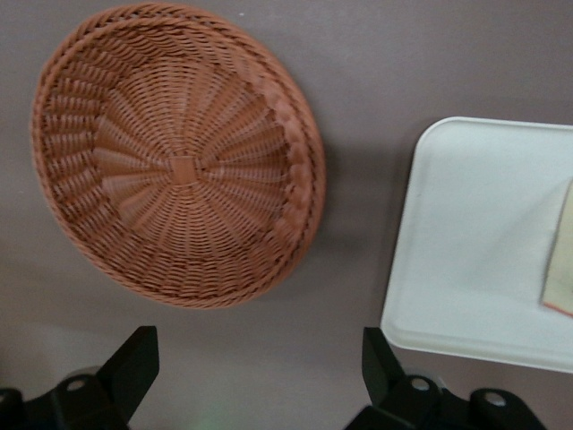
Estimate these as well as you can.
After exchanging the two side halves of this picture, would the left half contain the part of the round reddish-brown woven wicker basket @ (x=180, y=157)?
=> No.
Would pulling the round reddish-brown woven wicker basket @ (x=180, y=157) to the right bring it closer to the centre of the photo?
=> Yes.
